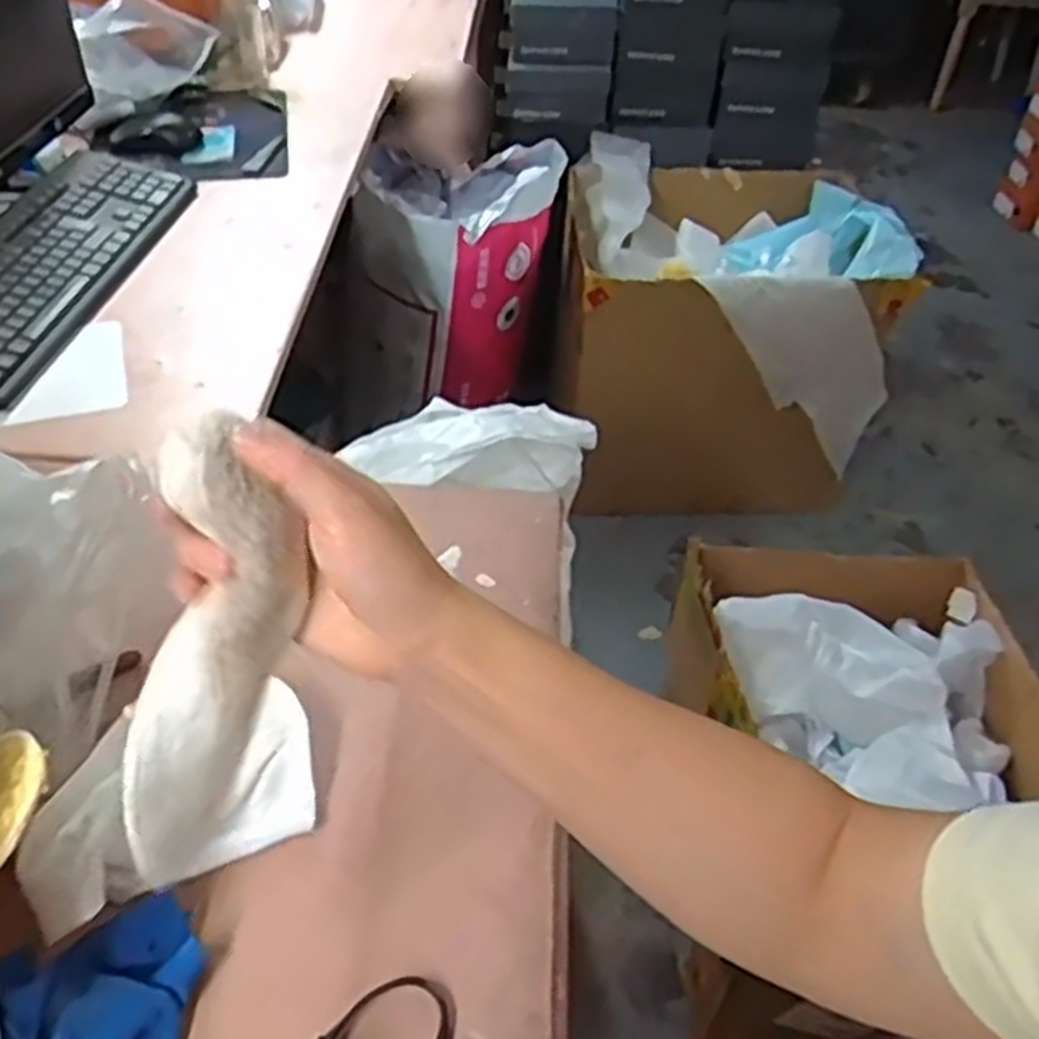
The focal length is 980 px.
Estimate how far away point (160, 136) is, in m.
1.217
